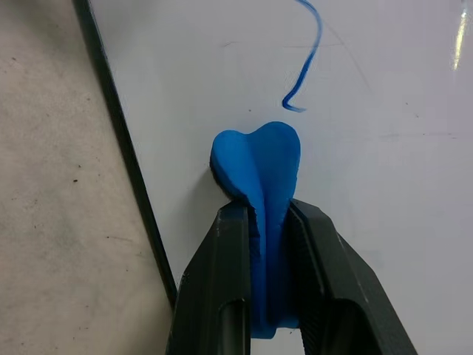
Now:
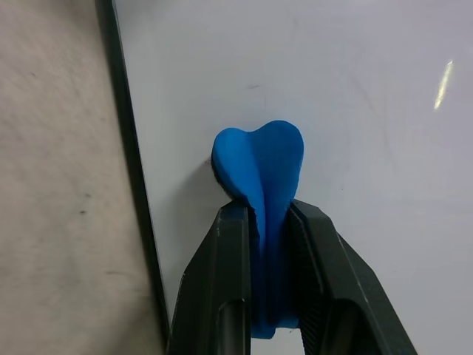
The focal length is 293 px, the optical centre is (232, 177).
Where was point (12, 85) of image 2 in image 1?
out of view
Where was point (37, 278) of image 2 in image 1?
[33, 236]
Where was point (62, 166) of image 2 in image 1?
[50, 139]
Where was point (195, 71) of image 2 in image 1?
[166, 38]
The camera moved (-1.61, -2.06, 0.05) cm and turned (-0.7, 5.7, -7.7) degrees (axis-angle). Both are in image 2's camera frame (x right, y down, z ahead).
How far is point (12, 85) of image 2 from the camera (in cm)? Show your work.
Match in image 1: out of view, so can't triangulate
Depth: about 8.7 cm
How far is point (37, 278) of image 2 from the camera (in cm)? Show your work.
Match in image 1: (33, 236)
Lens distortion: small
Without the rotation = (33, 236) rotated by (0.7, -5.7, 7.7) degrees = (-19, 205)
Parallax in y = 205 - 278 = -73 px
Pixels from centre = 205 - 177 = 28 px
Depth = (focal length * move down - pixels from centre * move ahead) / parallax = (293 * (-2.06) - 28 * 0.05) / (-73) = (-603.58 - 1.4) / (-73) = -604.98 / (-73) = 8.3 cm
